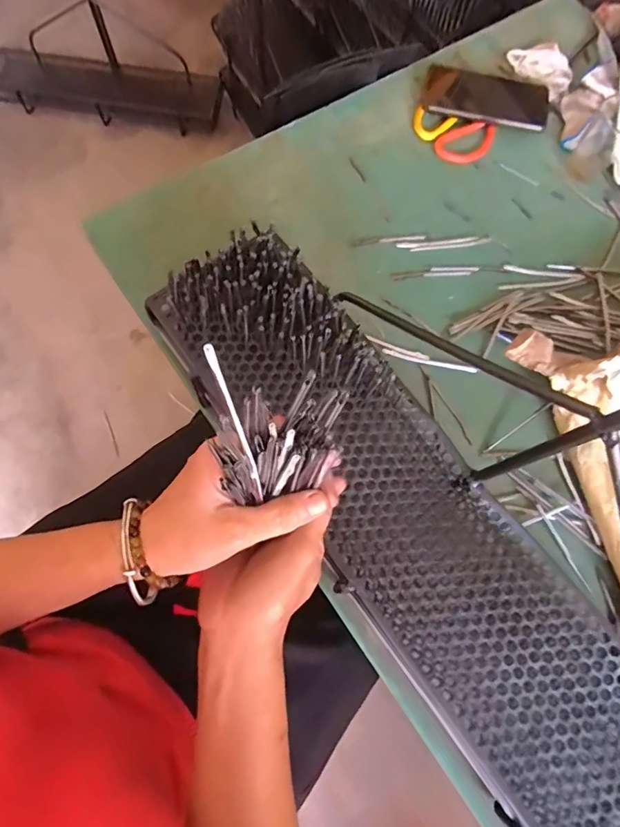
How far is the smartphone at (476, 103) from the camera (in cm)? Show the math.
Edges: (423, 87), (548, 109)
Actual span parallel to the image plane: about 16.7 cm
Apparent span = sqrt((548 - 423)^2 + (109 - 87)^2) = 127 px
Focal length: about 480 px
Depth = focal length * actual span / apparent span = 480 * 16.7 / 127 = 63.1 cm
